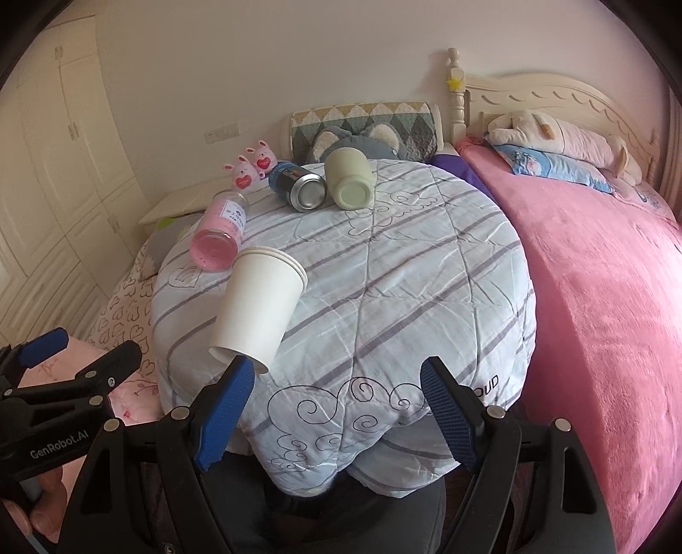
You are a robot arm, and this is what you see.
**Question:** Has the spot at [485, 375] got more than 30 cm of space between it and the camera?
**Answer:** nope

**Question:** Compare the depth of the spot at [528, 155] and the spot at [440, 244]. Which is farther? Tell me briefly.
**Answer:** The spot at [528, 155], I'd say.

**Question:** What's the camera's distance to the spot at [173, 251]? Tell me briefly.
**Answer:** I'd estimate 39.8 cm.

**Question:** How far is the spot at [405, 107] from where the picture was taken? Tell me briefly.
**Answer:** 95.4 cm from the camera.

**Question:** How far apart, point to point, are the spot at [405, 107] and the spot at [485, 375]? Tell me briefly.
**Answer:** ~120.3 cm

**Question:** What's the depth to the spot at [288, 240]? Tell me briefly.
**Answer:** Looks like 35.0 cm.

